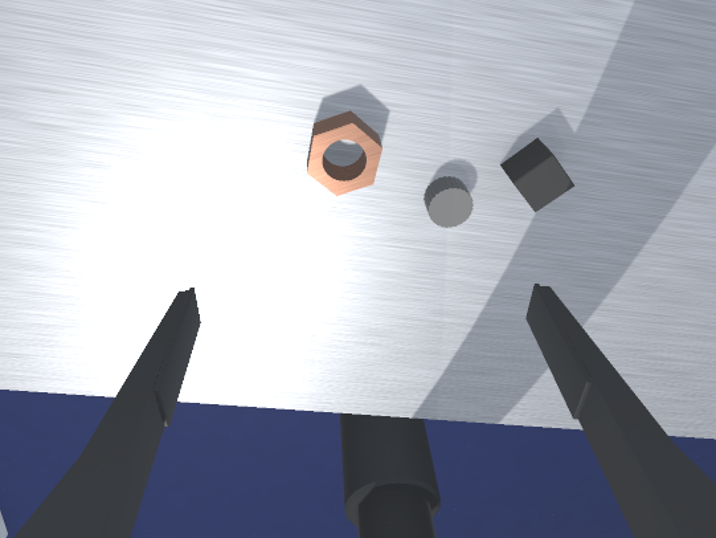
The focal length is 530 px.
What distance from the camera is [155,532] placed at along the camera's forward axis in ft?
5.942

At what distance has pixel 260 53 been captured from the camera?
0.274m

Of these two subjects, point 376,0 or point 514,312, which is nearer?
point 376,0

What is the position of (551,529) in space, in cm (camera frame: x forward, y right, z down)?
(196.6, 70.1, 94.4)

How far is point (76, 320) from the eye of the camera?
36.8 cm

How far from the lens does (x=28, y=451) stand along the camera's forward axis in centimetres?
152.7

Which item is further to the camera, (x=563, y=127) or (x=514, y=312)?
(x=514, y=312)

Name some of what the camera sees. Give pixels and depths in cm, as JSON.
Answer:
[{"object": "block", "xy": [537, 175], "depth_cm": 29.8}, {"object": "cap", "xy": [447, 202], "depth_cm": 31.6}, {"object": "nut", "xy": [350, 172], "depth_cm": 30.6}]

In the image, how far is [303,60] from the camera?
278mm

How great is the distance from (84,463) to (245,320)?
0.272 meters

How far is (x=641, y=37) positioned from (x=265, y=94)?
206mm

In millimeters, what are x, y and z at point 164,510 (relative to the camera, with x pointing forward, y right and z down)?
(1743, -635, 791)

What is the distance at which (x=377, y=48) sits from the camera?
0.277m

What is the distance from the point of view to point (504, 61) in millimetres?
286

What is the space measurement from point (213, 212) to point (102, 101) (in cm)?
8.7

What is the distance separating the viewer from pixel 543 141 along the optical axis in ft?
1.032

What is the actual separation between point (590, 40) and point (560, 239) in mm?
127

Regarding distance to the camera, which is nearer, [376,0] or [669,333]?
[376,0]
